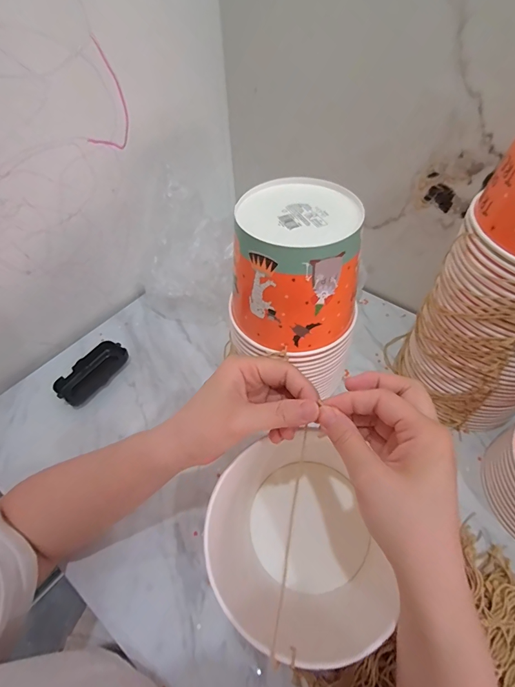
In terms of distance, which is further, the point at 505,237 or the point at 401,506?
the point at 505,237

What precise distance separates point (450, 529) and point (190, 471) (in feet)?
1.063

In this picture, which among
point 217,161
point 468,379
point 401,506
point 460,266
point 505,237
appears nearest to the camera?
point 401,506

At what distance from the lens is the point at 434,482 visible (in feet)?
0.723

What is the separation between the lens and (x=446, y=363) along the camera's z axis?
1.430 feet

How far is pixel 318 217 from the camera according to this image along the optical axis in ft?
1.259

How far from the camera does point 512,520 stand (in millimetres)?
416

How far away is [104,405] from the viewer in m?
0.541

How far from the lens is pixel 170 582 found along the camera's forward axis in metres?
0.401

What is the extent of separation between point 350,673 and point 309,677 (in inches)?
1.58

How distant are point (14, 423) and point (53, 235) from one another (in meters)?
0.271

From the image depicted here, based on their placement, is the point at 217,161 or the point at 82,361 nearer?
the point at 82,361

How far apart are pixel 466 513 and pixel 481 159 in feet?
1.371

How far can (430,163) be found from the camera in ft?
1.567

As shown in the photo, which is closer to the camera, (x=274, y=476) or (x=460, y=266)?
(x=460, y=266)

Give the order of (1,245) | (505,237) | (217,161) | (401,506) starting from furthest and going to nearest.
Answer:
(217,161) > (1,245) > (505,237) > (401,506)

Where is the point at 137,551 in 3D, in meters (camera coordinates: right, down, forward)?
(-0.137, 0.236, 0.420)

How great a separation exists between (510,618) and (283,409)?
0.325m

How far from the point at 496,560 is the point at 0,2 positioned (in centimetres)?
76.2

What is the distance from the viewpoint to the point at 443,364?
1.448 ft

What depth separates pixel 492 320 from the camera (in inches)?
14.27

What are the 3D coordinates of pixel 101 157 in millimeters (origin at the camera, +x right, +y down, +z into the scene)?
(-217, -259, 514)

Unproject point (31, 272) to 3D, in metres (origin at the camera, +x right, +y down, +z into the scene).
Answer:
(-0.313, -0.098, 0.513)
